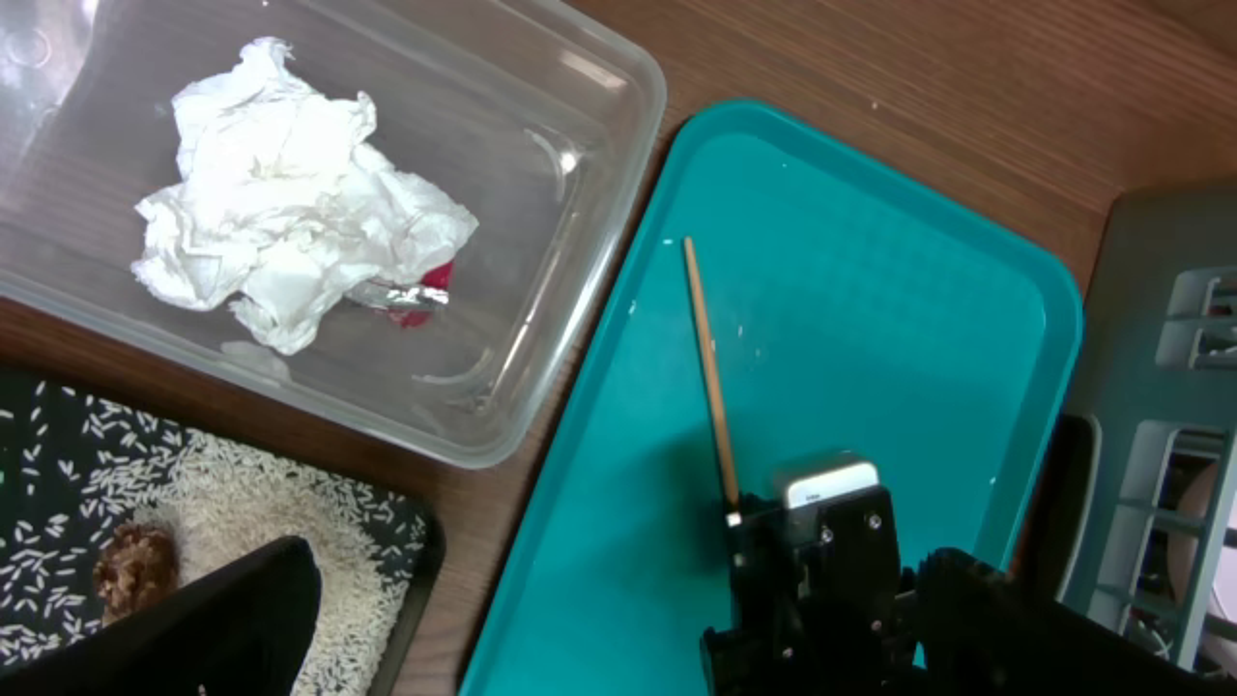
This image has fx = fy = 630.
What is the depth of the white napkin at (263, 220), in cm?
26.7
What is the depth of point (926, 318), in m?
0.404
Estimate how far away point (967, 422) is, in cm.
41.2
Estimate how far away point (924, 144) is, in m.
0.407
